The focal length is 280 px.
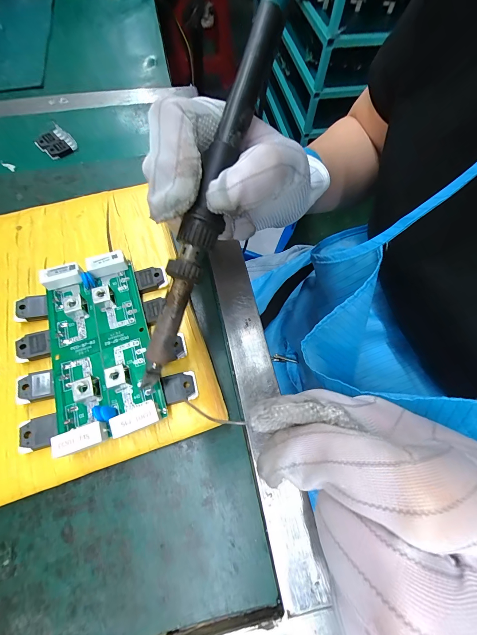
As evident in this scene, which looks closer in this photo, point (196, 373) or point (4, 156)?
point (196, 373)

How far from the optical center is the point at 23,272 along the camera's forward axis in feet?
0.617

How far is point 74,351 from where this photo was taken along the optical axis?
0.157 meters

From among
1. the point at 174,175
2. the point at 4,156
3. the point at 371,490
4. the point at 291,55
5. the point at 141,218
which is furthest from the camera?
the point at 291,55

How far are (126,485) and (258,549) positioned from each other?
2.95 inches

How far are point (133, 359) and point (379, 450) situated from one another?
4.93 inches

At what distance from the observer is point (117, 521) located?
143mm

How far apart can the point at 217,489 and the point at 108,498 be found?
0.057m

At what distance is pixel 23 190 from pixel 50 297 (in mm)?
137

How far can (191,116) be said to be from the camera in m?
0.128

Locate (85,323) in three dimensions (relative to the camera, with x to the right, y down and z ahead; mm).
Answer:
(-90, 3, 165)

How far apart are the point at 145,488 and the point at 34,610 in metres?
0.064

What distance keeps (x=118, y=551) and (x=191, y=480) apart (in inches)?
1.79

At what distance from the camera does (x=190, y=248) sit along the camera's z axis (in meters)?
0.137

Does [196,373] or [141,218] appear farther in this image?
[141,218]

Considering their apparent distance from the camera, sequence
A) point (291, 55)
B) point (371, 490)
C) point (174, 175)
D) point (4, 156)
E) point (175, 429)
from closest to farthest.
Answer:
point (371, 490), point (174, 175), point (175, 429), point (4, 156), point (291, 55)

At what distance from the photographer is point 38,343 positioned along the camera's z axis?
160 millimetres

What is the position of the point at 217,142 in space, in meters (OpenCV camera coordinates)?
(-0.010, -0.083, 0.133)

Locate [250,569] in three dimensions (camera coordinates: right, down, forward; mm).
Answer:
(6, 121, 134)

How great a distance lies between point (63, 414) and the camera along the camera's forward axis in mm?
144

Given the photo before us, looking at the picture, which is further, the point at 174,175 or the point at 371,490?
the point at 174,175

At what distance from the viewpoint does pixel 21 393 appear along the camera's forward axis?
147 millimetres

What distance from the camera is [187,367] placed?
0.530 ft
